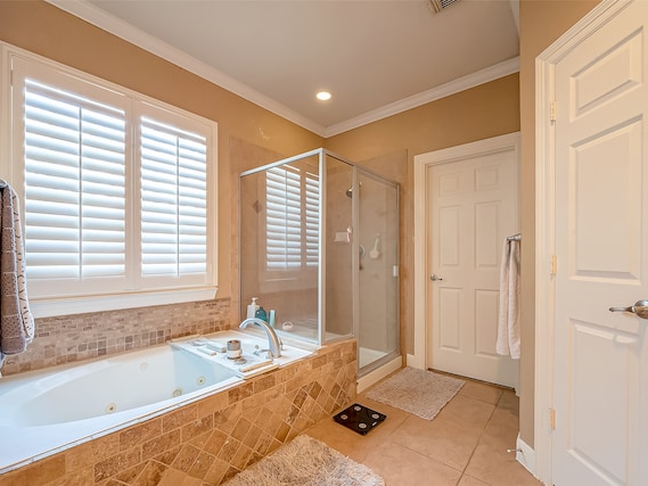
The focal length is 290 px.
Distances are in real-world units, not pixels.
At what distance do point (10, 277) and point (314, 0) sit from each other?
6.57 feet

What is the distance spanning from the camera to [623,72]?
1149mm

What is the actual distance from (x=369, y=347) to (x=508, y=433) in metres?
1.12

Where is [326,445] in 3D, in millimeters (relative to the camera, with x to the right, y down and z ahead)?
(11, 1170, 1701)

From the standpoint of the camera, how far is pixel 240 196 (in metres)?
2.58

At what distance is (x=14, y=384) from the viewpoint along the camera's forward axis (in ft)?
4.77

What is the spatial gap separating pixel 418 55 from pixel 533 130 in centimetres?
115

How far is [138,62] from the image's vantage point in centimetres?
200

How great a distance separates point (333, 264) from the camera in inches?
92.6

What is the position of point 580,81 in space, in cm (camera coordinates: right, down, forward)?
(114, -72, 133)

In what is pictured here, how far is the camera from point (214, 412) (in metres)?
1.39

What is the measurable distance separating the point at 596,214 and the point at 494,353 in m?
1.71

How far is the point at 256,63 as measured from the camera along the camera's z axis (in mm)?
2309

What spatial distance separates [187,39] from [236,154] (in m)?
0.85

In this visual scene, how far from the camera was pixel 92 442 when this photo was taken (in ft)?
3.47

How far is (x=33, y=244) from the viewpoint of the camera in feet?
5.08

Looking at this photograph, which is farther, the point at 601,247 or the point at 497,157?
the point at 497,157

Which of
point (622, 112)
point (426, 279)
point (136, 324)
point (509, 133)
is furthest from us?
point (426, 279)

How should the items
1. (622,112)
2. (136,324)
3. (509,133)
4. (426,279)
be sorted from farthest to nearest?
(426,279)
(509,133)
(136,324)
(622,112)

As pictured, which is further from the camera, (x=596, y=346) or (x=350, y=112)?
(x=350, y=112)

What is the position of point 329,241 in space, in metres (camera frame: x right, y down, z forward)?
(0.04, -0.01, 2.30)

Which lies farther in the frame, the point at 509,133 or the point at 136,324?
the point at 509,133

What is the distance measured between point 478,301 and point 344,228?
136 centimetres
